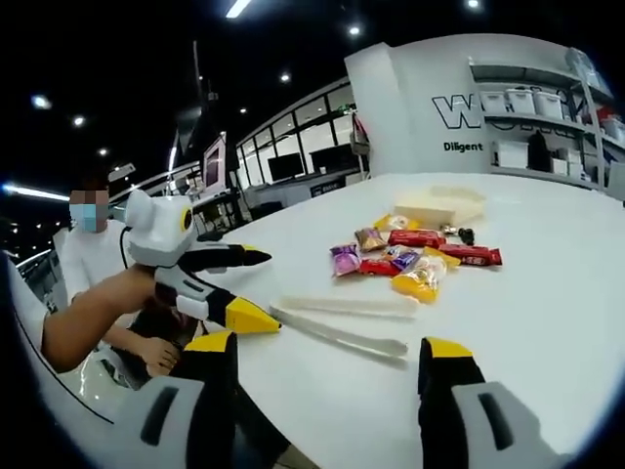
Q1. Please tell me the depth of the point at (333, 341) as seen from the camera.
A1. The z-distance from the camera to the point at (333, 341) is 155 mm.

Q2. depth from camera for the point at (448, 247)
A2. The camera is separated from the point at (448, 247) by 216 mm.

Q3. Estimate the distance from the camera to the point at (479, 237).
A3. The camera sees the point at (479, 237) at a depth of 244 mm.

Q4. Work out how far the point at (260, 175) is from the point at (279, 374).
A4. The vector from the point at (260, 175) to the point at (279, 374) has a length of 5755 mm.

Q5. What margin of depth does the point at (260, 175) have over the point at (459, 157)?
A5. Along the viewing axis, the point at (260, 175) lies beyond the point at (459, 157) by 3236 mm.

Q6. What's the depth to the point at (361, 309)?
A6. The point at (361, 309) has a depth from the camera of 183 mm.

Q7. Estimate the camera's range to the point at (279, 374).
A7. From where the picture was taken, the point at (279, 374) is about 131 mm away.

